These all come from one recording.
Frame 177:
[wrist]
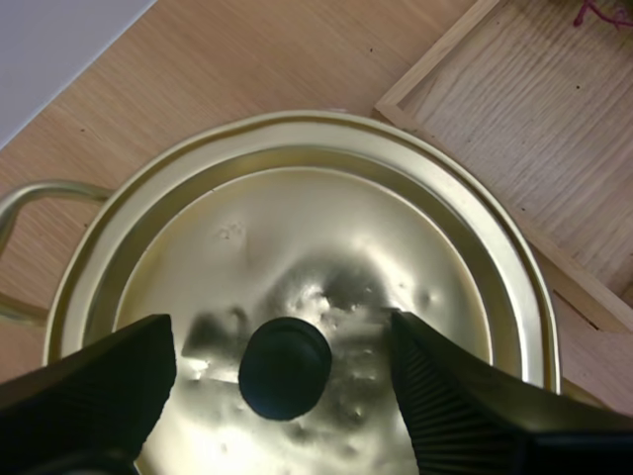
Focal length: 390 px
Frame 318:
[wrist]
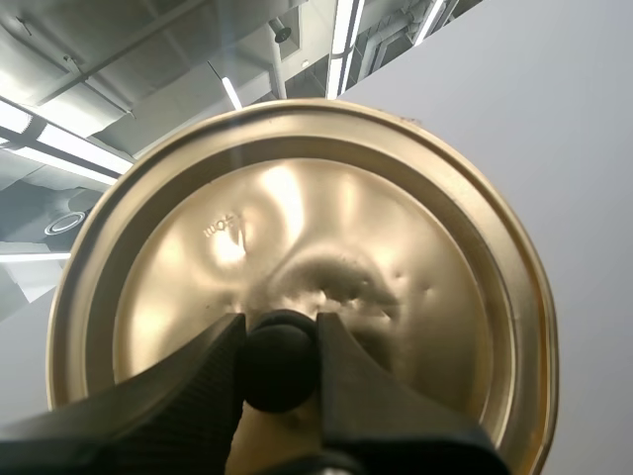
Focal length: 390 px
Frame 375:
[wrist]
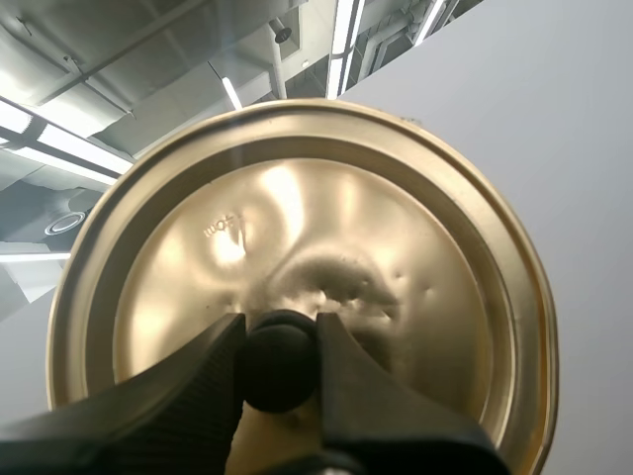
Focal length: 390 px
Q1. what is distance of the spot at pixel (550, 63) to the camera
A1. 47.9 centimeters

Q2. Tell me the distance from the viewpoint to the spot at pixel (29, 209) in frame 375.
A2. 180.2 centimeters

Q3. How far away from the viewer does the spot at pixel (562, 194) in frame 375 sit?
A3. 43.5 centimeters

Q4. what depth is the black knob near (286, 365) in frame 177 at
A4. 10.1 centimeters

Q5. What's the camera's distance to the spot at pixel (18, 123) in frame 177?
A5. 22.0 centimeters

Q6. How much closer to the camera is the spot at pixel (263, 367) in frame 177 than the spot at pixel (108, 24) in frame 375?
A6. 125.2 centimeters

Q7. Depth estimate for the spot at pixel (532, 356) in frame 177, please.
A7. 12.3 centimeters

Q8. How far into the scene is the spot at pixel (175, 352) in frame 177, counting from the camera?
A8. 13.1 centimeters

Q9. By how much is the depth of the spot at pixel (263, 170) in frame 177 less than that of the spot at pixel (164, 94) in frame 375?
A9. 167.5 centimeters

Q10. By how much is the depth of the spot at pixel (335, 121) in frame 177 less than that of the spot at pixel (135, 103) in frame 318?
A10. 163.8 centimeters

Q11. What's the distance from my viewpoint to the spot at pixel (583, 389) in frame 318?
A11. 39.4 centimeters

